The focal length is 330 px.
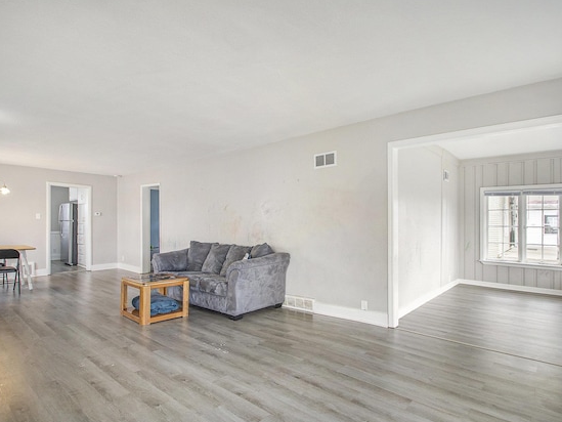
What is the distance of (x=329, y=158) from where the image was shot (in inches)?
181

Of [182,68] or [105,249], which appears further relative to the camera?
[105,249]

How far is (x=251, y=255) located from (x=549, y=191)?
5507 mm

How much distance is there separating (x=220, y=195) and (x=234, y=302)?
95.9 inches

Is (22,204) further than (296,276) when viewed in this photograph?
Yes

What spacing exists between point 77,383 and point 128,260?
21.4 ft

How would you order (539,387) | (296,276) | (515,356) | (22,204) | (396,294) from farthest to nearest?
(22,204)
(296,276)
(396,294)
(515,356)
(539,387)

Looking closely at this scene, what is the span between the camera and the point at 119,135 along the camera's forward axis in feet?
16.1

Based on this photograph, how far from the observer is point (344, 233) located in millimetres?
4397

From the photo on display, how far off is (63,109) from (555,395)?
5273 millimetres

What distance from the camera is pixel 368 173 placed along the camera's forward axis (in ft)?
13.8

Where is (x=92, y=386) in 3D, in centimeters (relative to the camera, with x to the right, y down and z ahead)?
(-145, 135, 256)

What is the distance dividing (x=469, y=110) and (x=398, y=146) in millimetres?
813

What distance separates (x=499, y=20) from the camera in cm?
213

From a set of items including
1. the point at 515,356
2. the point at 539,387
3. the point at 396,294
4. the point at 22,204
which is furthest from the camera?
the point at 22,204

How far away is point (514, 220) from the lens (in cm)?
646

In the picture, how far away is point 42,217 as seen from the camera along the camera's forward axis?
308 inches

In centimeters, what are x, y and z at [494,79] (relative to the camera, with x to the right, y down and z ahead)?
(192, -118, 297)

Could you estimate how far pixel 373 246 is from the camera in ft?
13.5

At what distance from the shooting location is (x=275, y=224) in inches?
204

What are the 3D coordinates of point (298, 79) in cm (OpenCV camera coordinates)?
(16, -119, 302)

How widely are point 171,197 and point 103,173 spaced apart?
105 inches

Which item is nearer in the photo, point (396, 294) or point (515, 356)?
point (515, 356)
